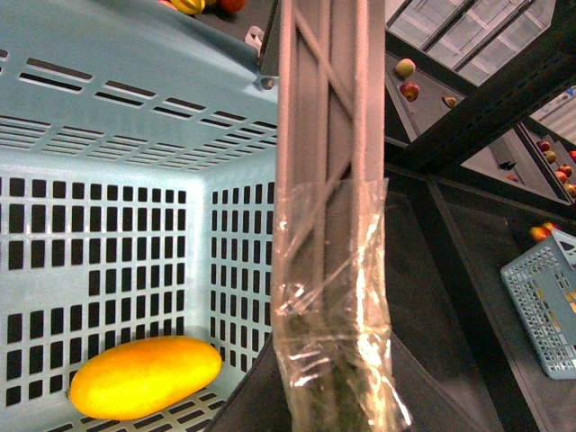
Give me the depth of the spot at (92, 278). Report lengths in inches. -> 11.8 in
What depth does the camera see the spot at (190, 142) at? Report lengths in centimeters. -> 25.1 cm
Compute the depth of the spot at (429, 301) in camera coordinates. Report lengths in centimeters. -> 82.5 cm
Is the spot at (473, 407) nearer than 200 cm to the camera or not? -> yes
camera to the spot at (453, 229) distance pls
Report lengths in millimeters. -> 923 mm
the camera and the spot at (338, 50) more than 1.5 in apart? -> yes
